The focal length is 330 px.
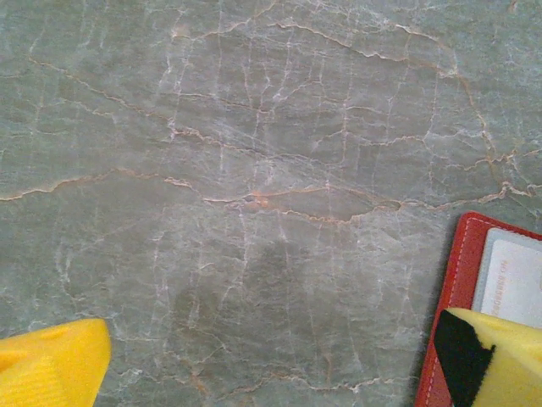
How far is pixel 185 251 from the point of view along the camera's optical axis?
16.3 centimetres

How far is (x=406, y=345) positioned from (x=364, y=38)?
16.0 centimetres

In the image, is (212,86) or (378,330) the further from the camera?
(212,86)

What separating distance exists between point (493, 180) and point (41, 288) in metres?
0.230

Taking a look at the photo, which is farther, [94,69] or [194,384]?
[94,69]

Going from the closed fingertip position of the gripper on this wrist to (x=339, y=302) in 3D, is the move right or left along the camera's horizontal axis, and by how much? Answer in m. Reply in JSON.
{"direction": "right", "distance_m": 0.033}

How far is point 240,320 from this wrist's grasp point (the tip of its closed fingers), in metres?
0.067

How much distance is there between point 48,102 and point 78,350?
153 mm

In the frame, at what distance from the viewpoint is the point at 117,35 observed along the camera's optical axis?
0.612 feet

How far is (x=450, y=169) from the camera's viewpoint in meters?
0.168

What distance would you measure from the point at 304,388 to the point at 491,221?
120 millimetres

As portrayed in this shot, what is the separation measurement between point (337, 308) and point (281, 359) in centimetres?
3.5

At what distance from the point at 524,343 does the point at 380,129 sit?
0.124 metres

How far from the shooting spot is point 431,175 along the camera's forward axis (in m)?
0.167

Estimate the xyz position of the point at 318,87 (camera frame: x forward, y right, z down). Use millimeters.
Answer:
(178, 27, -62)

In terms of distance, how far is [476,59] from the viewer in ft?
0.586

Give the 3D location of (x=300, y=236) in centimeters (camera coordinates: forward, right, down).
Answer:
(16.3, 1.6, 1.6)

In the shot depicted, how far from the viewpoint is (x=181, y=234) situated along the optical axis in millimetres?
165

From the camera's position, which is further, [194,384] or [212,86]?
[212,86]

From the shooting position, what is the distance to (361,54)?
181mm

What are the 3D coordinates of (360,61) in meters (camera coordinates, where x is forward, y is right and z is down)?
(0.180, 0.051, -0.077)

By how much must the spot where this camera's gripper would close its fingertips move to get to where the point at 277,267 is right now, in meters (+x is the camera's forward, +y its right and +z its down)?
(0.067, 0.004, -0.004)

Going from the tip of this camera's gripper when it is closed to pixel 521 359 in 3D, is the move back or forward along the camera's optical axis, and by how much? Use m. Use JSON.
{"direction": "back", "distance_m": 0.030}

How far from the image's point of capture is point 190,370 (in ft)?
0.501

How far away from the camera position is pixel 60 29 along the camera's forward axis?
0.188m
